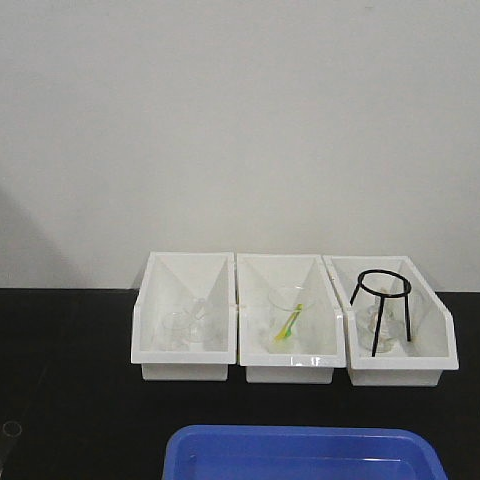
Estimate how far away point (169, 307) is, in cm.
93.4
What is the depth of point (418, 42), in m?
0.81
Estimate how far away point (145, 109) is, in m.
0.85
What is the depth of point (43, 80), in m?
0.85
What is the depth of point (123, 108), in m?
0.85
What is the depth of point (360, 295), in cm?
91.1
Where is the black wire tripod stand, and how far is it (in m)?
(358, 286), 0.888 m
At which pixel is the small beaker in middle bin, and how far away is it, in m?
(282, 300), 0.903 m
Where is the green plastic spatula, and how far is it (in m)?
(287, 330), 0.822 m
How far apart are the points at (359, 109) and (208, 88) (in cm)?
26.4
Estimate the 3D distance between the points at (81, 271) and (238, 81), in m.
0.48
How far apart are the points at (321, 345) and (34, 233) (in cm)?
58.0
